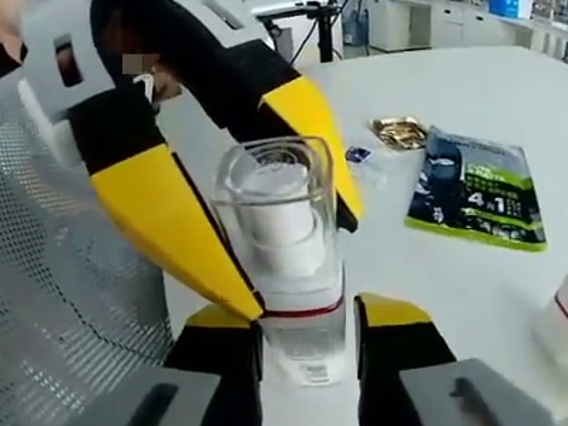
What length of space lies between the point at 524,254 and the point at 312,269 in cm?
18.6

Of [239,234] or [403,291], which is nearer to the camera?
[239,234]

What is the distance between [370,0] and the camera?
9.430ft

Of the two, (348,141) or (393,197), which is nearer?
(393,197)

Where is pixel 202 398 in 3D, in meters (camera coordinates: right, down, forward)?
(-0.019, 0.044, 0.059)

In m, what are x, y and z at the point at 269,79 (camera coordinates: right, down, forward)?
(-0.005, -0.041, 0.086)

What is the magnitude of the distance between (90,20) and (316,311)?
0.12m

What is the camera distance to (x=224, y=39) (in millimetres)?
87

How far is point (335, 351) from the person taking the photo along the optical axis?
104mm

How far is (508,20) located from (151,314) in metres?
2.74

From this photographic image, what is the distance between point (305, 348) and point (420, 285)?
0.10 m

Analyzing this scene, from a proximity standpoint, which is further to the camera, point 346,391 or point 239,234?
point 346,391

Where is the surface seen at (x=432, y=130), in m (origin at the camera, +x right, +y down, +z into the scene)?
(0.167, -0.090, 0.300)

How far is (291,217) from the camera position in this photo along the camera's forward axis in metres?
0.07

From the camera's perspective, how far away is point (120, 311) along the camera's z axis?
0.572ft

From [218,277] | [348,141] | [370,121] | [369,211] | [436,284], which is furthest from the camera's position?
[370,121]

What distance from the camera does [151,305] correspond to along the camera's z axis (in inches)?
7.22

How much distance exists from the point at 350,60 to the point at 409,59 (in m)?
0.13

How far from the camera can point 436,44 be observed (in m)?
2.35

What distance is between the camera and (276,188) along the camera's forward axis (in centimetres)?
6.9

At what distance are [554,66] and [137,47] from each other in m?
1.01

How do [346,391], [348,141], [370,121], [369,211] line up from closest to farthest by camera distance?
[346,391], [369,211], [348,141], [370,121]

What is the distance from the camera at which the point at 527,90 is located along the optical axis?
38.1 cm
